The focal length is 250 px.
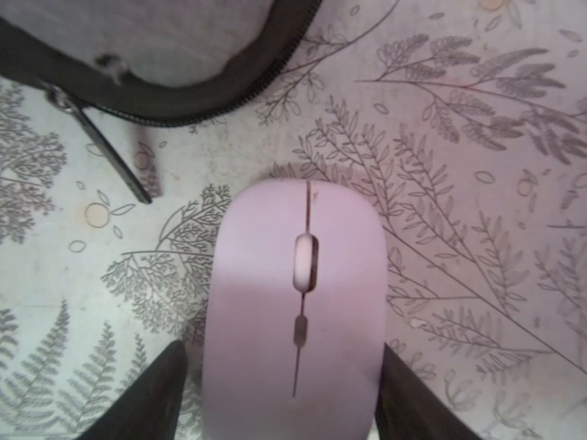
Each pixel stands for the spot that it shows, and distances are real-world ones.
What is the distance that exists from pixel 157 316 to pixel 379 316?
8.3 cm

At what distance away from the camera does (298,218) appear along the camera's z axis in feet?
0.25

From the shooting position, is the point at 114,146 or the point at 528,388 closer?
the point at 114,146

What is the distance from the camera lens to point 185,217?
0.09 metres

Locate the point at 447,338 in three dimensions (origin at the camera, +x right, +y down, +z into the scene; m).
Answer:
(0.063, 0.046, 0.107)

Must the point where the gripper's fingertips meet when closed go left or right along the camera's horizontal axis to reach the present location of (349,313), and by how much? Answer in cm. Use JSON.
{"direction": "right", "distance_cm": 2.3}

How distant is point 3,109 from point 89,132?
36 mm

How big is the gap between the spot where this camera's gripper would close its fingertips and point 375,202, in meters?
0.07

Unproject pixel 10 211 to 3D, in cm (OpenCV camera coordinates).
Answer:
(-10.8, -0.3, 8.6)

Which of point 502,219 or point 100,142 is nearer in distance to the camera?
point 100,142

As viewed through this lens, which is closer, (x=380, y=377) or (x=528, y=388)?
(x=380, y=377)

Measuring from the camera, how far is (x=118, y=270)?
92 millimetres

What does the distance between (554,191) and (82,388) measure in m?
0.20

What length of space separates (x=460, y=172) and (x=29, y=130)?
16.6 cm

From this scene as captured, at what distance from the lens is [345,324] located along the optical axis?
0.253ft

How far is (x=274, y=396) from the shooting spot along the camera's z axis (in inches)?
2.94

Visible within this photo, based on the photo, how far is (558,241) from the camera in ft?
0.36

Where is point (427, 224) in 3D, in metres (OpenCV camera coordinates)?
(0.053, 0.002, 0.103)

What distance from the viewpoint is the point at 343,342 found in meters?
0.08

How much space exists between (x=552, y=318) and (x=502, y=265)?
32mm

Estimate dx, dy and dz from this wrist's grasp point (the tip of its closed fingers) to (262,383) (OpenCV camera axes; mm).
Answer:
(-3, -4, -21)

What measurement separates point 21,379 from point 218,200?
103 mm

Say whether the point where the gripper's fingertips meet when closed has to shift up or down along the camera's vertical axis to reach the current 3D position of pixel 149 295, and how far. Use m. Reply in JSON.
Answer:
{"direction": "up", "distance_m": 0.022}

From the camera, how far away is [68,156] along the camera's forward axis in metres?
0.09

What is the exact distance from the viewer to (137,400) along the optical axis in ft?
0.21
